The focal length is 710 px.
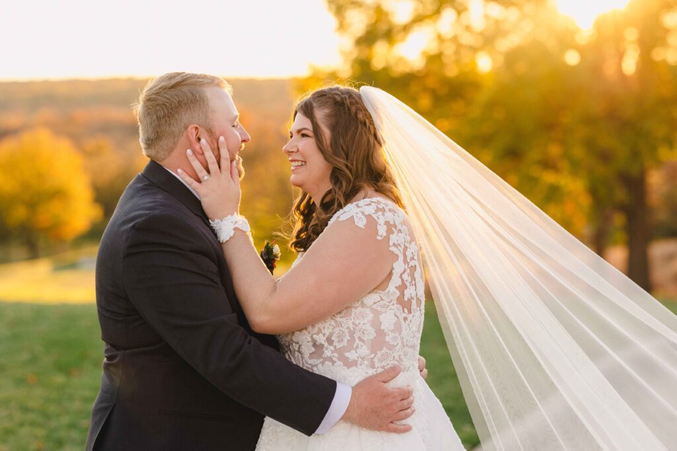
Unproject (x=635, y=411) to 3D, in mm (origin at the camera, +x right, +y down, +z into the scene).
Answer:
(1237, 776, 2949)

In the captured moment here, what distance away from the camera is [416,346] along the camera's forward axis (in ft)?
10.8

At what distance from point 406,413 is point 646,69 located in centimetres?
1657

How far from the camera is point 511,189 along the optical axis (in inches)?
133

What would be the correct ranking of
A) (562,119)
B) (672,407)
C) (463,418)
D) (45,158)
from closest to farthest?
(672,407), (463,418), (562,119), (45,158)

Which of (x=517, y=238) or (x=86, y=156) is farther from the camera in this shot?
(x=86, y=156)

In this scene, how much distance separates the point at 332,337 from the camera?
3.04 meters

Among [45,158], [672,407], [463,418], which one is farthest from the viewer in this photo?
[45,158]

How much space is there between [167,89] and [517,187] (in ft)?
52.1

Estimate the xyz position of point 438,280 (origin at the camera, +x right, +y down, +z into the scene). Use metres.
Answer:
(0.46, 0.26, 3.30)

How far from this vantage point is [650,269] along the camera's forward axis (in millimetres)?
21188

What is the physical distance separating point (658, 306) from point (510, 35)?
56.7 ft

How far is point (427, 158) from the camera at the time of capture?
11.0 ft

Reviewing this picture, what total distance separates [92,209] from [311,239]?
70469 mm

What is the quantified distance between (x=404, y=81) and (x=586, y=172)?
5807mm

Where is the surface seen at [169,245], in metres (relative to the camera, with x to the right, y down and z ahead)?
(-0.63, 0.08, 2.63)

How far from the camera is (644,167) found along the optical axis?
17.8m

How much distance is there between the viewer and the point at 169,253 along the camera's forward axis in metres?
2.62

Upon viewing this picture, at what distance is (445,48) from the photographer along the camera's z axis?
20484mm

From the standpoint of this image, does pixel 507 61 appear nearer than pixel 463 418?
No

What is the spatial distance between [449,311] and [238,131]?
4.12 ft

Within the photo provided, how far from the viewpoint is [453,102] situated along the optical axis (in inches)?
842

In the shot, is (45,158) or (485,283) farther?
(45,158)
